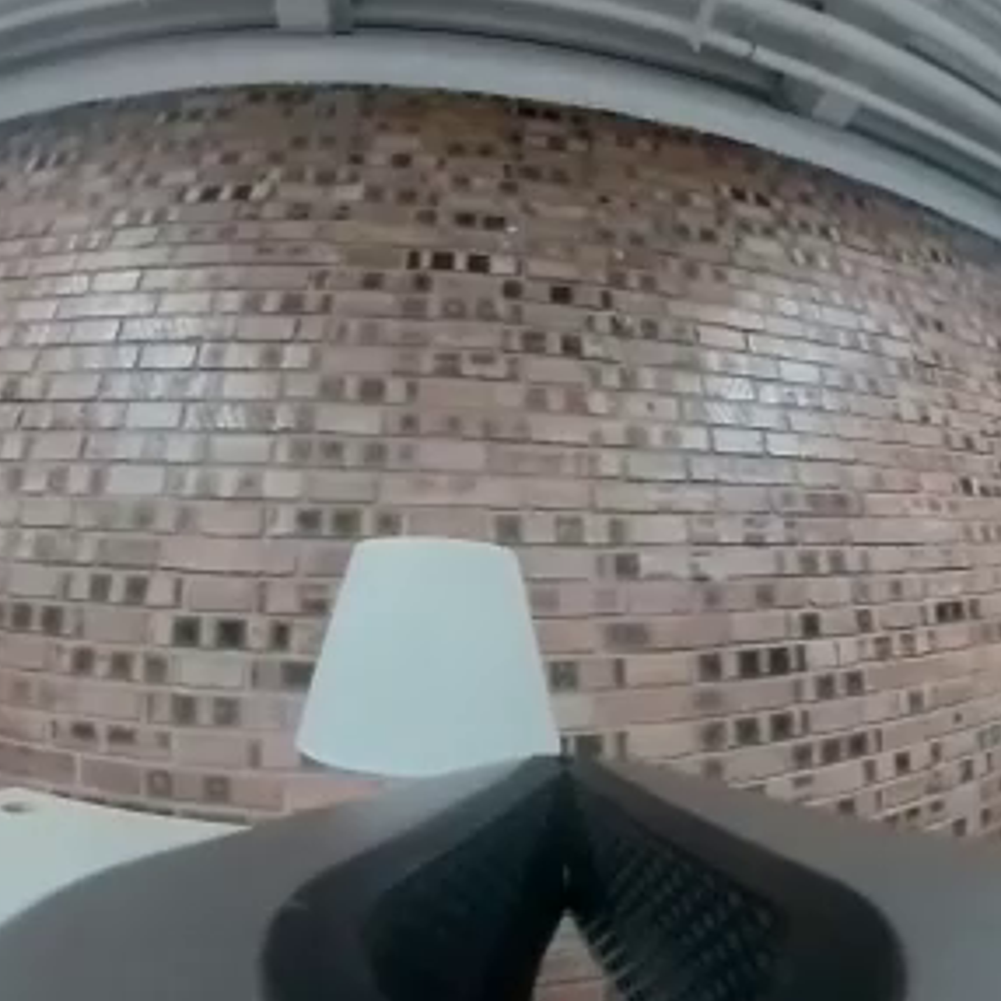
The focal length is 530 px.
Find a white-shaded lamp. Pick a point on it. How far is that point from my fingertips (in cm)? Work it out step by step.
Where the fingertips would meet: pixel (595, 738), depth ~ 11.0 cm
White-shaded lamp: pixel (432, 670), depth ~ 35.3 cm
Forward = object depth - fingertip depth = 35.3 - 11.0 = 24.3 cm
Right of the fingertips ~ -9.6 cm
Down from the fingertips ~ 6.8 cm
Straight-line distance = sqrt(forward**2 + right**2 + down**2) = sqrt(24.3**2 + (-9.6)**2 + 6.8**2) = 27.0 cm
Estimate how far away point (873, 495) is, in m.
1.062
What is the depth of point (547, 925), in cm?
9.3
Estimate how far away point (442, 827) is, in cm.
7.6
